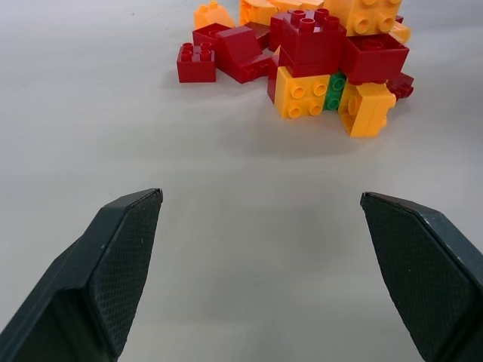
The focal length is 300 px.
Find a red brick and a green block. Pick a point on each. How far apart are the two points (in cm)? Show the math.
Red brick: at (311, 41), depth ≈ 18.0 cm
Green block: at (336, 92), depth ≈ 20.5 cm
Difference across the image ≈ 3.3 cm
Depth difference = 20.5 - 18.0 = 2.5 cm
Distance = sqrt(difference across the image^2 + depth difference^2) = sqrt(3.3^2 + 2.5^2) = 4.1 cm
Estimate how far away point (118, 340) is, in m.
0.067
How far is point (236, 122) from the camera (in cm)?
21.0
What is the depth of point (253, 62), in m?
0.240
